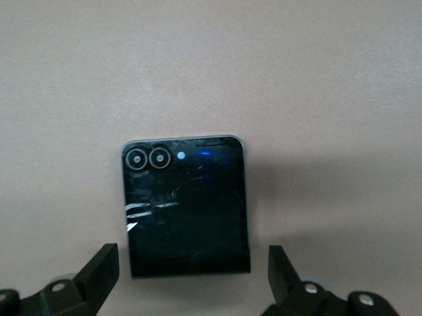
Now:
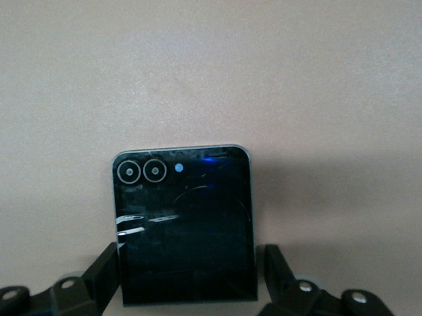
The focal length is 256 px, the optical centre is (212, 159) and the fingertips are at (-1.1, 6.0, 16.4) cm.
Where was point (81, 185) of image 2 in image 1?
[92, 172]
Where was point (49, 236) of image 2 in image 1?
[63, 218]
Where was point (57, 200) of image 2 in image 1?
[70, 186]
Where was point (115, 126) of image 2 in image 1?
[122, 119]
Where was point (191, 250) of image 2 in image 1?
[192, 230]
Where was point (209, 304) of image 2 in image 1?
[208, 276]
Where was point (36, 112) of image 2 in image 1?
[50, 106]
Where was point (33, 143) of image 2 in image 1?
[47, 133]
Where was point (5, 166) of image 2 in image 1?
[22, 155]
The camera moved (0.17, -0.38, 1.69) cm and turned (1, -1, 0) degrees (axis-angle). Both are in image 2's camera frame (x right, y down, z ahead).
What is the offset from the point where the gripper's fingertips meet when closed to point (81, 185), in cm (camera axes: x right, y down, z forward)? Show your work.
Match in image 1: (92, 172)
Lens distortion: small
Corrected for the turn = (92, 172) rotated by (-1, 1, 0) degrees = (97, 176)
Disparity in x = 97 − 81 = 16 px
Pixels from centre = 97 − 212 = -115 px
Depth = (focal length × move right − pixels from centre × move ahead) ÷ disparity = (256 × 0.17 − (-115) × 1.69) ÷ 16 = (43.52 − (-194.35)) ÷ 16 = 237.87 ÷ 16 = 14.9 cm
Right of the camera = (x − centre x) × depth ÷ focal length = (81 − 212) × 14.9 ÷ 256 = -7.6 cm
Down from the camera = (y − centre y) × depth ÷ focal length = (185 − 159) × 14.9 ÷ 256 = 1.5 cm
From the fingertips = (right, down, depth) − fingertips = (-7.6, 1.5, 14.9) − (-1.1, 6.0, 16.4) = (-6.5, -4.5, -1.5) cm
Between the fingers? no
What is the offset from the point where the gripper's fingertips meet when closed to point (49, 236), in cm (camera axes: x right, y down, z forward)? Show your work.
Match in image 1: (63, 218)
Lens distortion: small
Corrected for the turn = (63, 218) rotated by (-1, 1, 0) degrees = (68, 222)
Disparity in x = 68 − 49 = 19 px
Pixels from centre = 68 − 212 = -144 px
Depth = (focal length × move right − pixels from centre × move ahead) ÷ disparity = (256 × 0.17 − (-144) × 1.69) ÷ 19 = (43.52 − (-243.36)) ÷ 19 = 286.88 ÷ 19 = 15.1 cm
Right of the camera = (x − centre x) × depth ÷ focal length = (49 − 212) × 15.1 ÷ 256 = -9.6 cm
Down from the camera = (y − centre y) × depth ÷ focal length = (236 − 159) × 15.1 ÷ 256 = 4.5 cm
From the fingertips = (right, down, depth) − fingertips = (-9.6, 4.5, 15.1) − (-1.1, 6.0, 16.4) = (-8.5, -1.5, -1.3) cm
Between the fingers? no
